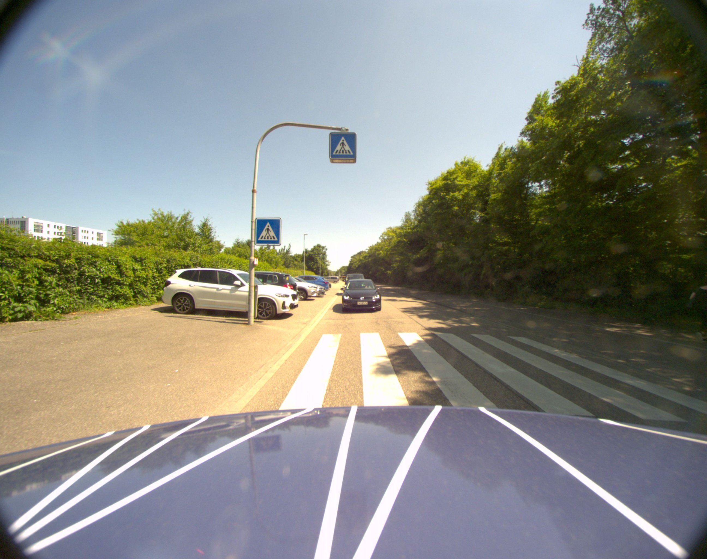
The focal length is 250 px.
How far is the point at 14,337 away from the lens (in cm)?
543

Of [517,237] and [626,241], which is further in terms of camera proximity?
[517,237]

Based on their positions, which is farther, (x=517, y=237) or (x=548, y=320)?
(x=517, y=237)

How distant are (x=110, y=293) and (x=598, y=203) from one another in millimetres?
18300

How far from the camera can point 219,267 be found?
15169 mm

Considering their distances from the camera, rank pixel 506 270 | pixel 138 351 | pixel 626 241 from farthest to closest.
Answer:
pixel 506 270, pixel 626 241, pixel 138 351

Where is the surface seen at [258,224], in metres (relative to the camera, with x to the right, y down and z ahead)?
(-2.83, -1.71, 7.31)

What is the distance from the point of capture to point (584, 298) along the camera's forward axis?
1163 cm

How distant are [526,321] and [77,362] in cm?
1279

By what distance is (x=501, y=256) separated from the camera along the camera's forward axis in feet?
59.9

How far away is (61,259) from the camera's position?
6.97 m

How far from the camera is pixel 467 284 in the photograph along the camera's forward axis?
23.0 metres

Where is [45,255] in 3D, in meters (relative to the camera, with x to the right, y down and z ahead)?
(-8.48, -0.74, 6.81)

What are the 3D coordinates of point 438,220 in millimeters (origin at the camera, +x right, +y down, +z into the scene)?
(7174, -5303, 21401)

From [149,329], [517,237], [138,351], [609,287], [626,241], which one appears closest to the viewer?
[138,351]

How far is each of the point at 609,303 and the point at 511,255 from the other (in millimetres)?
5853

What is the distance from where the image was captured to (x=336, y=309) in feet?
42.2

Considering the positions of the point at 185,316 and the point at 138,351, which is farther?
the point at 185,316

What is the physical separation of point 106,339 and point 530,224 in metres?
19.6

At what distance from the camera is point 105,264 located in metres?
8.33

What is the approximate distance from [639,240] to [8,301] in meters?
19.6

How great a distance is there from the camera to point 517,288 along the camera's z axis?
17.0m

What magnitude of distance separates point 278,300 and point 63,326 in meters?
5.36
